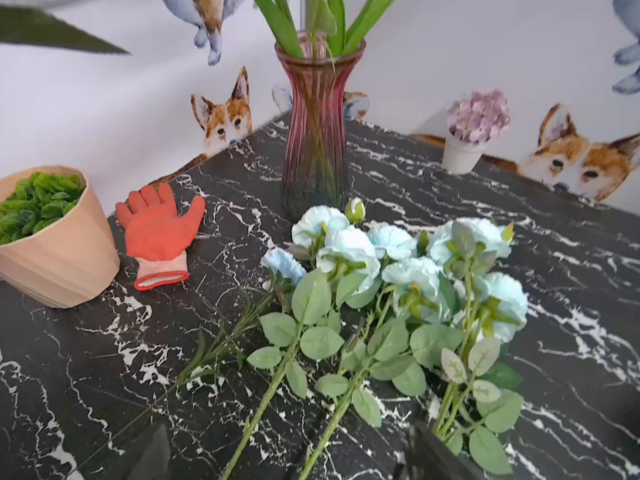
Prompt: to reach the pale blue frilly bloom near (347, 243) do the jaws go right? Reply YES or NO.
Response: YES

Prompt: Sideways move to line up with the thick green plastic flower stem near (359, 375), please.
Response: right 65mm

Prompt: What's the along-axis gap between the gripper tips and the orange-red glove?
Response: 337mm

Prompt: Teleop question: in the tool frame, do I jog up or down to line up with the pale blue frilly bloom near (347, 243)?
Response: down

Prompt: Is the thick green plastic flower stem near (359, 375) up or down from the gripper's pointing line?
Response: down

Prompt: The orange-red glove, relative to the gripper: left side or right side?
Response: left

